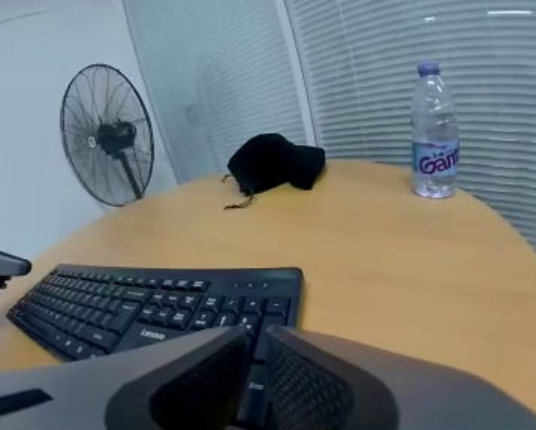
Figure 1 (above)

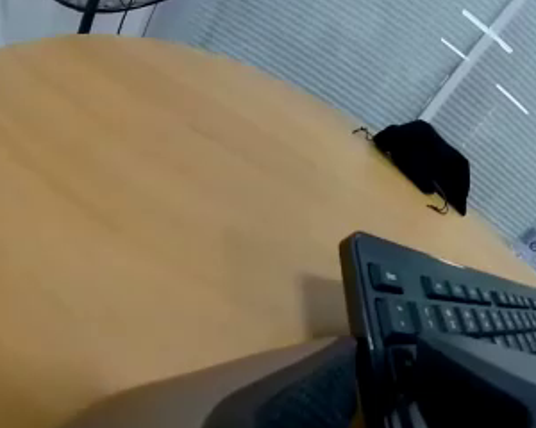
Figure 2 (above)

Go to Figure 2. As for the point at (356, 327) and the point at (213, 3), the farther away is the point at (213, 3).
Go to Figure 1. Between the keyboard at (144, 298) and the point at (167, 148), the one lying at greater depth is the point at (167, 148).
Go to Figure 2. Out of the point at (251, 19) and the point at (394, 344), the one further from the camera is the point at (251, 19).
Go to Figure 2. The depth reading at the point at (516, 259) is 18 inches.
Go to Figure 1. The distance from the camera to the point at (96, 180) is 45 inches.
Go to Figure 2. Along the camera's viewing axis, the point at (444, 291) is 4 inches out.
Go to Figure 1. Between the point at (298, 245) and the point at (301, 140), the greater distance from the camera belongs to the point at (301, 140).
